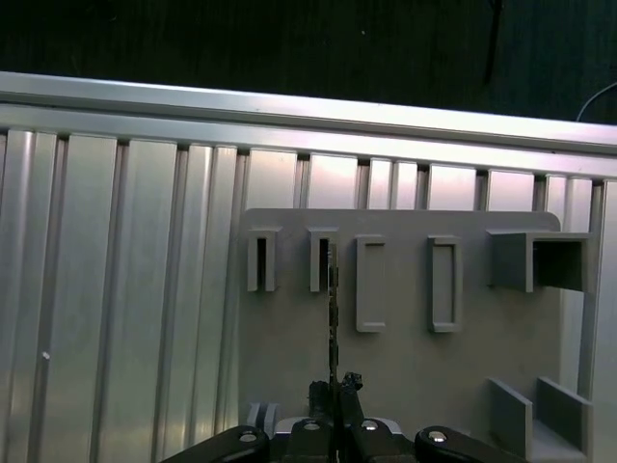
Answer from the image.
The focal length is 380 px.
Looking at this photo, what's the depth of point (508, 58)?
108.7 centimeters
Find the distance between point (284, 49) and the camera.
106.0 centimeters
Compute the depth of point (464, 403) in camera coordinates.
24.2 centimeters
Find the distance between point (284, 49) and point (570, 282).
102.7 centimeters
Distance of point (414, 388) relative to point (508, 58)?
116.0 centimeters
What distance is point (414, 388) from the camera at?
24.2 centimeters
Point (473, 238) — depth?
24.4 centimeters
